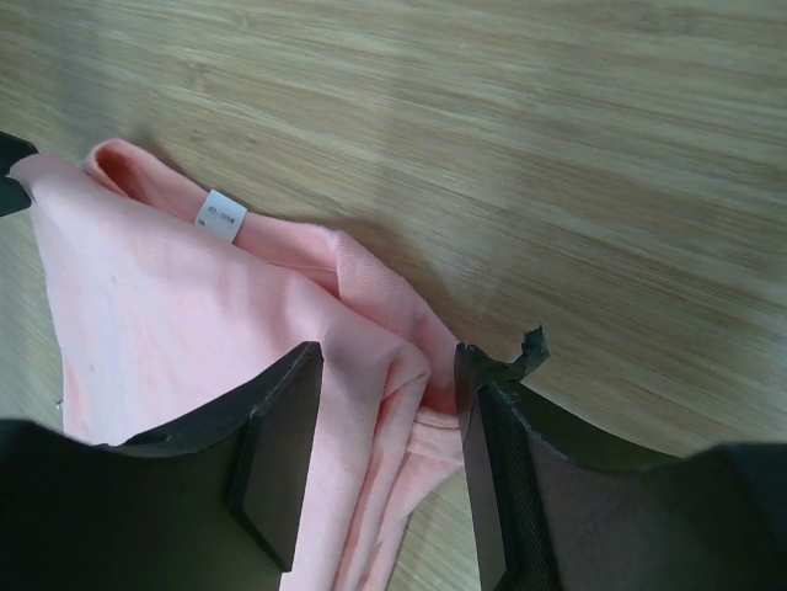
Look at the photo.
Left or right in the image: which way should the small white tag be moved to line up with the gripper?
Right.
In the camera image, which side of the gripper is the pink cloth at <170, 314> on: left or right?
Left.
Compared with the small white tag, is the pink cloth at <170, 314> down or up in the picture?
Down.
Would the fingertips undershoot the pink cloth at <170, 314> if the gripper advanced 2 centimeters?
Yes.
